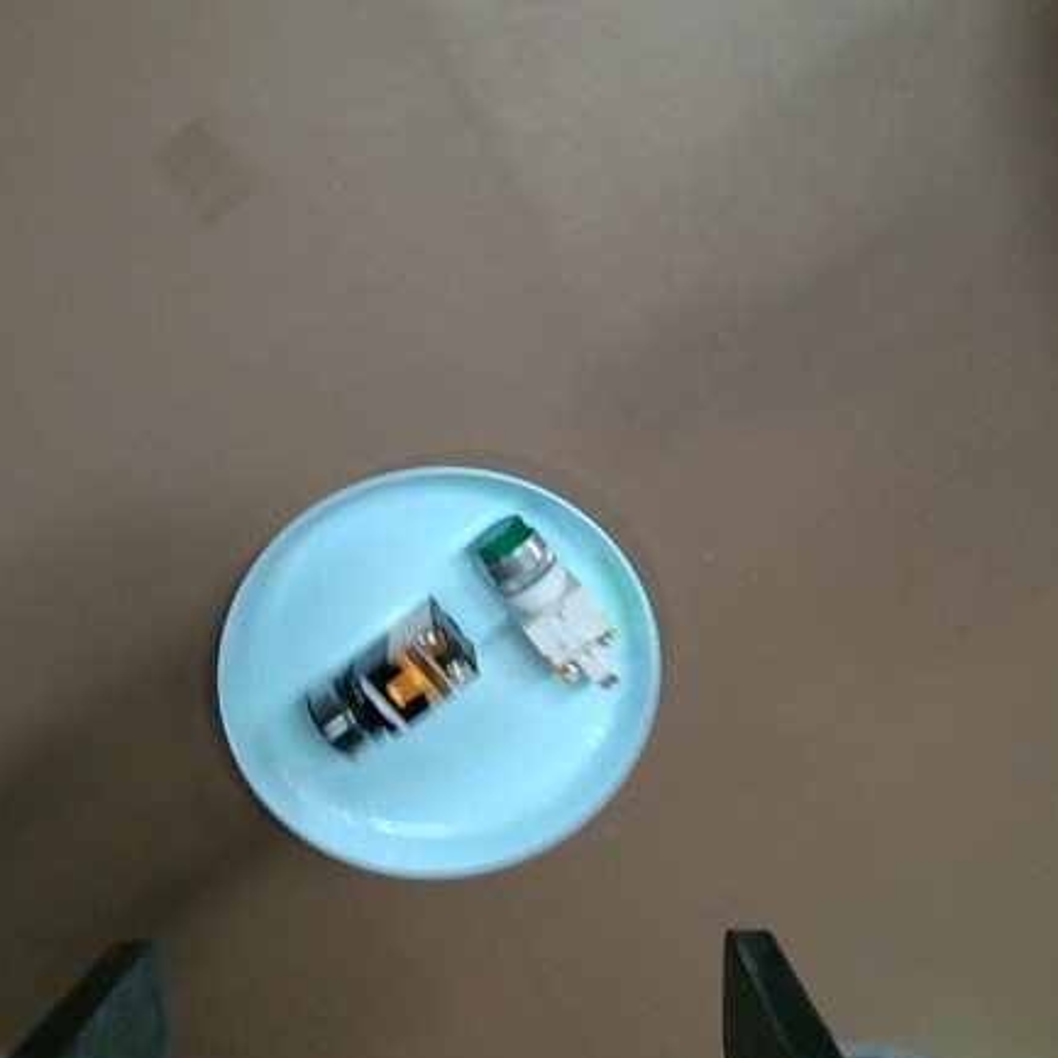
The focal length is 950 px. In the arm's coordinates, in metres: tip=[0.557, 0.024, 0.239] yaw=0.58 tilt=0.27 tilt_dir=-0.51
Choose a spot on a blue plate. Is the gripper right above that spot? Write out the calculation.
Blue plate: at (516, 758)
Going straight down, the gripper lands at: (409, 558)
Error right in the picture ≈ 0.043 m
Error up in the picture ≈ -0.097 m
Picture right, in the arm's axes = (cos(yaw), sin(yaw)) = (cos(0.58), sin(0.58)) = (0.836, 0.548)
Picture up, in the arm's axes = (-sin(yaw), cos(yaw)) = (-0.548, 0.836)
Move = error right × picture right + error up × picture up = 0.043 × (0.836, 0.548) + (-0.097) × (-0.548, 0.836) = (0.089, -0.058) m
Goal = tip + move = (0.557, 0.024) + (0.089, -0.058) = (0.646, -0.034) m
Length of the move = √(0.089² + (-0.058)²) = 0.106 m
Lined up (within 0.02 m)? 0.106 ≥ 0.02, so no
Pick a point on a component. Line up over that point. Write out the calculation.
Component: at (560, 616)
Going straight down, the gripper lands at: (409, 558)
Error right in the picture ≈ 0.058 m
Error up in the picture ≈ -0.018 m
Picture right, in the arm's axes = (cos(yaw), sin(yaw)) = (cos(0.58), sin(0.58)) = (0.836, 0.548)
Picture up, in the arm's axes = (-sin(yaw), cos(yaw)) = (-0.548, 0.836)
Move = error right × picture right + error up × picture up = 0.058 × (0.836, 0.548) + (-0.018) × (-0.548, 0.836) = (0.058, 0.017) m
Goal = tip + move = (0.557, 0.024) + (0.058, 0.017) = (0.615, 0.041) m
Length of the move = √(0.058² + 0.017²) = 0.060 m
Lined up already (within 0.02 m)? 0.060 ≥ 0.02, so no
